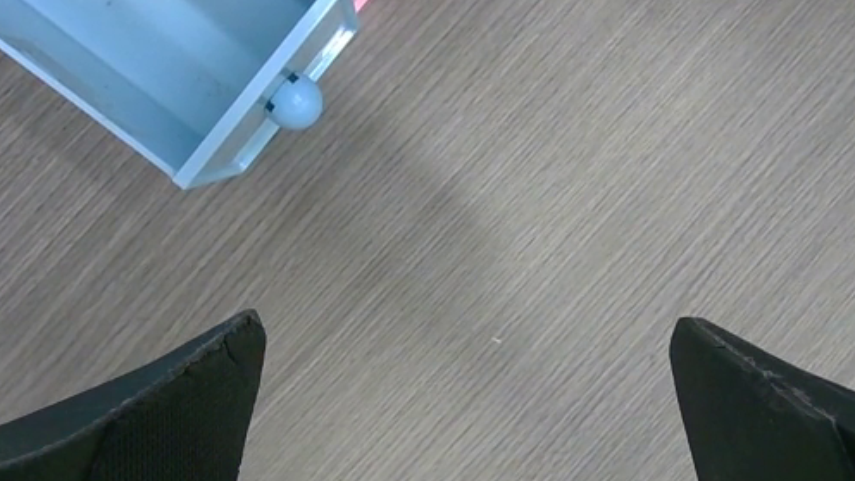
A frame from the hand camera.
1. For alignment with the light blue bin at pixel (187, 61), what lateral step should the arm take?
Left by 10.7 centimetres
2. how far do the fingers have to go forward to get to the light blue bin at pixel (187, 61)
13.0 centimetres
